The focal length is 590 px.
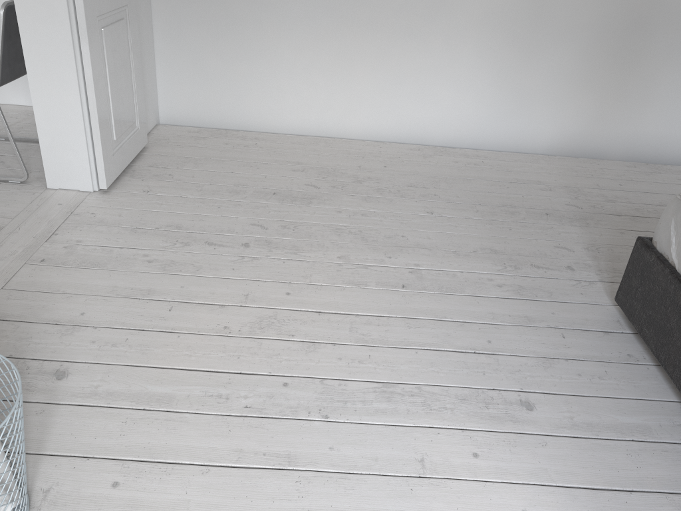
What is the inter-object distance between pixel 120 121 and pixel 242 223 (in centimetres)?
86

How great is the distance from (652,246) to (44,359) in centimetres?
202

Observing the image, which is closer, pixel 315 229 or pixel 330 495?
pixel 330 495

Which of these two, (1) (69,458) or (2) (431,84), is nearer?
(1) (69,458)

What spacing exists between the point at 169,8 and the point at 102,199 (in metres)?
1.38

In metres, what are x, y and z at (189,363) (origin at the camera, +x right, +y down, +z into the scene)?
(-0.46, 0.34, 1.81)

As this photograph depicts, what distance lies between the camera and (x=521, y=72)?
3.62 metres

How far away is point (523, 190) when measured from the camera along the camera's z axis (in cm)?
325

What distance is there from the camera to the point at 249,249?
2.45 m

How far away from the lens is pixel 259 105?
3732 millimetres

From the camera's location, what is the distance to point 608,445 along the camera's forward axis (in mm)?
1656

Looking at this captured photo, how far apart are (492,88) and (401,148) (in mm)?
670

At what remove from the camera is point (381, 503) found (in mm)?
1428

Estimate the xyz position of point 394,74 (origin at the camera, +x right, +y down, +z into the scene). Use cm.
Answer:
(33, -110, 363)

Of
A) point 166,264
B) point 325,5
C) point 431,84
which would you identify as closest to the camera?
point 166,264

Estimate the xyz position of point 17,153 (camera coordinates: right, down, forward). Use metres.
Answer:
(-1.51, -0.47, 2.75)

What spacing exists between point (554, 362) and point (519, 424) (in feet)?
1.16

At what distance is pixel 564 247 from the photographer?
269 centimetres

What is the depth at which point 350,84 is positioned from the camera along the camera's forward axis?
12.0 ft

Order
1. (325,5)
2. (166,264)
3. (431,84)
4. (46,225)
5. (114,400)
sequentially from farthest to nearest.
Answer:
1. (431,84)
2. (325,5)
3. (46,225)
4. (166,264)
5. (114,400)

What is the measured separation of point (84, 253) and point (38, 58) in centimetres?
89

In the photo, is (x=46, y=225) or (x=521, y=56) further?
(x=521, y=56)

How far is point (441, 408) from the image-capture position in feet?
5.67
